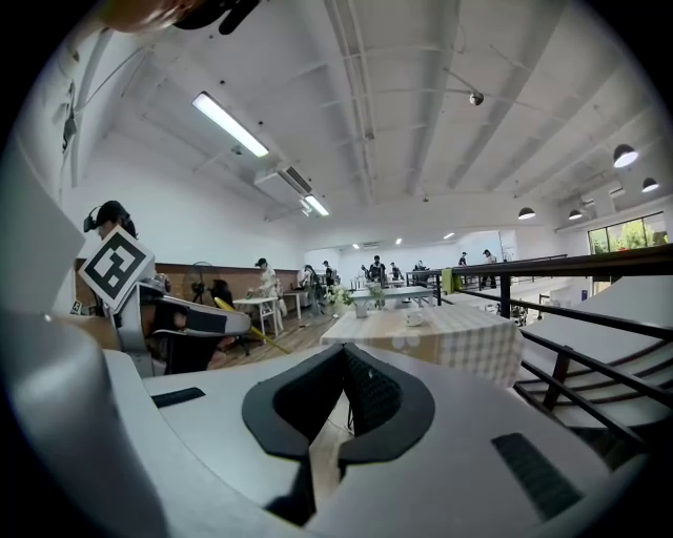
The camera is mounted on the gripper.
**Question:** From the camera, how far is pixel (454, 219)?
**Answer:** 3.99 metres.

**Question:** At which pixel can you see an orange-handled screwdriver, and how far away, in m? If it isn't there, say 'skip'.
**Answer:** skip

**Question:** At which pixel can you see any table, and how far away, in m? If it isn't there, say 'skip'.
**Answer:** (464, 342), 0.57 metres

